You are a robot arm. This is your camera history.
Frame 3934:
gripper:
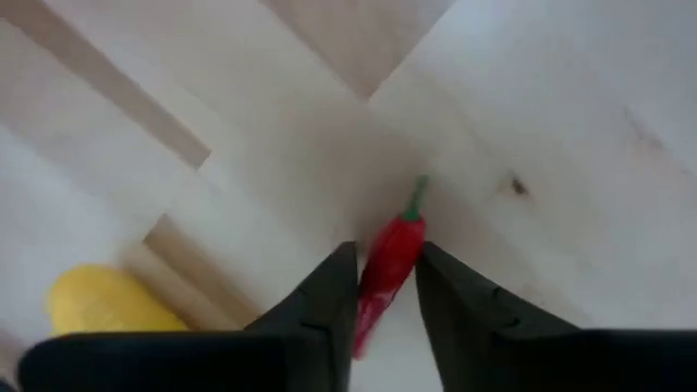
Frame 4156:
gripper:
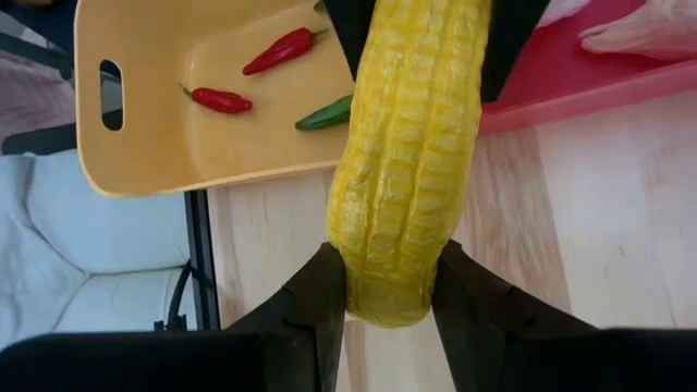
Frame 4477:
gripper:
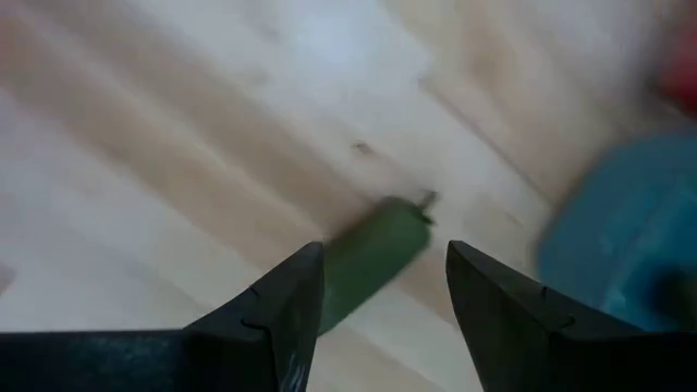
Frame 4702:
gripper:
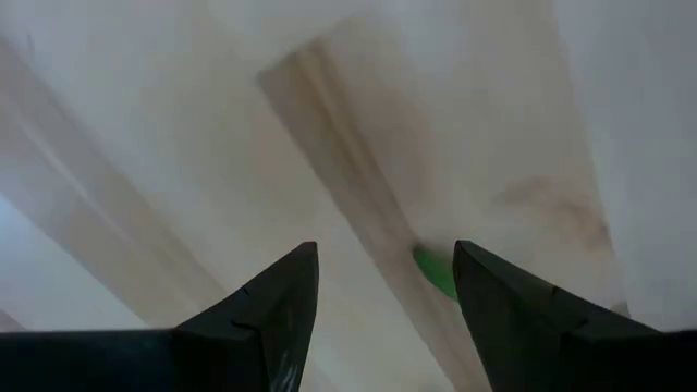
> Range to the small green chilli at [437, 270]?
13.6 centimeters.
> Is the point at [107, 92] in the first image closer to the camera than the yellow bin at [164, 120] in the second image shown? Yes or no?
Yes.
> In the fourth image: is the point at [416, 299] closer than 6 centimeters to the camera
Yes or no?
No.
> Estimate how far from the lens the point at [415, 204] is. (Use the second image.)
8.6 centimeters.
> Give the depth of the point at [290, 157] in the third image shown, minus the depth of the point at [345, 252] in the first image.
12.2 centimeters.
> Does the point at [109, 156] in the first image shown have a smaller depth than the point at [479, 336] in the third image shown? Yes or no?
No.
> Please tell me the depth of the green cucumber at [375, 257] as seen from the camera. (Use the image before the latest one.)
20.7 centimeters.
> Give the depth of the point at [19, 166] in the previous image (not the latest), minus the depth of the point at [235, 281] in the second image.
-6.0 centimeters.
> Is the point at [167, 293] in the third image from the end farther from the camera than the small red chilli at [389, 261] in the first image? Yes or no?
Yes.
